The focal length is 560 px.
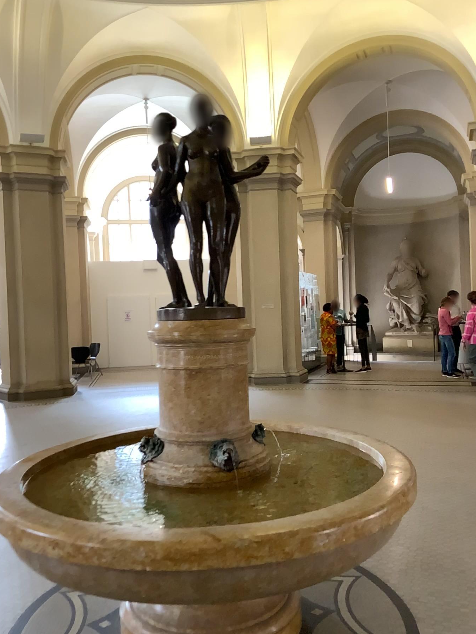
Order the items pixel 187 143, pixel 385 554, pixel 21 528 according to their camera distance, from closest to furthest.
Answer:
1. pixel 21 528
2. pixel 187 143
3. pixel 385 554

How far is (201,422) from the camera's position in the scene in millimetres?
2574

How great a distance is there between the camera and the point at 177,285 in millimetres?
2672

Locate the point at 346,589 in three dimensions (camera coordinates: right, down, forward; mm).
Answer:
(565, 1419, 2934)

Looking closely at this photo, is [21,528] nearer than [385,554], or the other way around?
[21,528]

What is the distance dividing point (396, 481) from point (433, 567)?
1.28m

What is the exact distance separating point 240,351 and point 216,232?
22.5 inches

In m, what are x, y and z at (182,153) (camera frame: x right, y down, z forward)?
(-0.26, -0.77, 2.63)

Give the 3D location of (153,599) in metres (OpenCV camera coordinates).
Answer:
(-0.29, 0.96, 1.92)

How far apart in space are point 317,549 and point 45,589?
1.95m

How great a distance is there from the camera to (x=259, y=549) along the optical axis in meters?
1.85

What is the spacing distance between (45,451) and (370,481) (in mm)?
1715

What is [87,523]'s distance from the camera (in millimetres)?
1966

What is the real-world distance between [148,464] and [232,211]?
1.28 m

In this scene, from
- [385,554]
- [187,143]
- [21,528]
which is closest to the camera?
[21,528]

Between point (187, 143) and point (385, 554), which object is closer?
point (187, 143)

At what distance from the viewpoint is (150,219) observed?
2.66m

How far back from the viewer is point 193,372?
101 inches

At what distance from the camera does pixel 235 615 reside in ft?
8.11

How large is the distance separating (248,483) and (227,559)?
2.49 ft

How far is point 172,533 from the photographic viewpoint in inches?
73.6

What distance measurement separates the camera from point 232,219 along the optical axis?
109 inches
